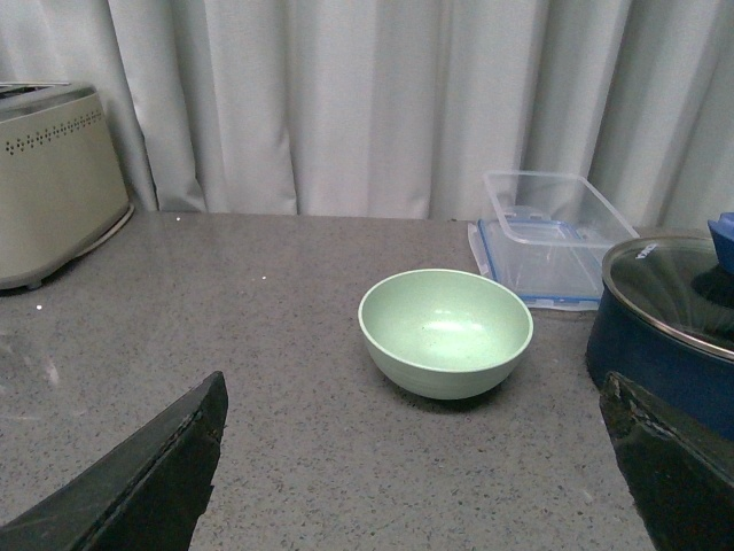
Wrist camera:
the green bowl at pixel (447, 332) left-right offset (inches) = 2.5 right
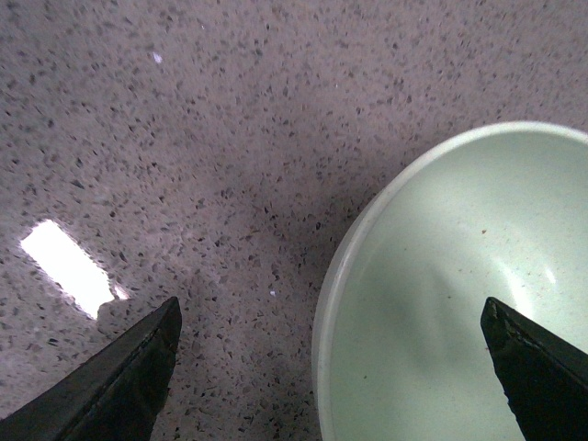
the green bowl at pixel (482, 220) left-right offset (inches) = 2.6 right
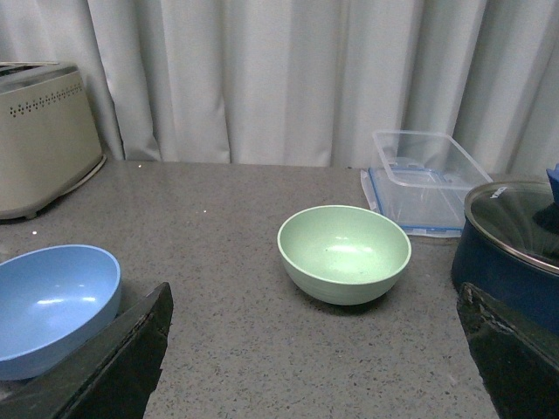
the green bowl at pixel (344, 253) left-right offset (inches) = 2.7 right
